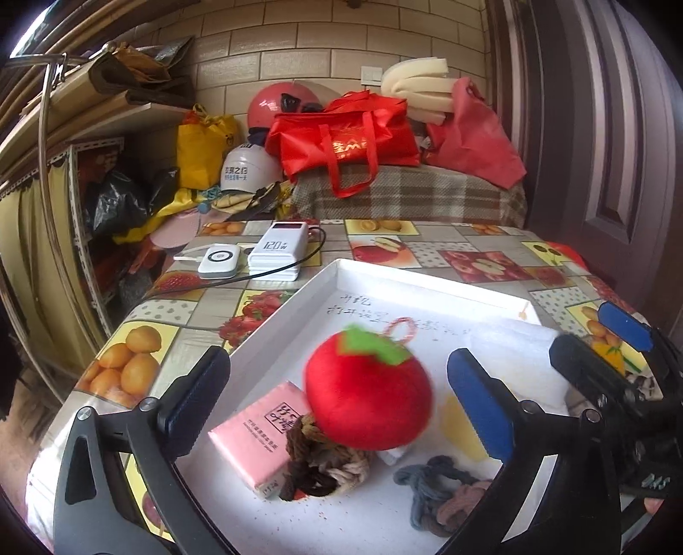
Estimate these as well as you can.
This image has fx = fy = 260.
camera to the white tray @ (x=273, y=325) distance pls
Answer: 0.221 metres, roughly.
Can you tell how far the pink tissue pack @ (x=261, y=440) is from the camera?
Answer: It's roughly 0.130 metres from the lens.
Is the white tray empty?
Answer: No, the white tray has several items in it.
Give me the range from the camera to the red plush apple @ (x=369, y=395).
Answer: Roughly 0.099 metres.
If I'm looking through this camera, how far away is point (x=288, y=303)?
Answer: Depth: 0.242 metres.
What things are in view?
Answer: A red plush fruit, a pink pack, dark and grey twisted bundles, a white tray, a fruit-print tablecloth, a white device with a black cable, red and yellow bags, helmets, a shelf and a dark door.
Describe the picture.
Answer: A black gripper reaches over a white tray holding a red plush fruit, a pink pack and hair-tie-like bundles, on a table with a fruit-print cover in a cluttered room.
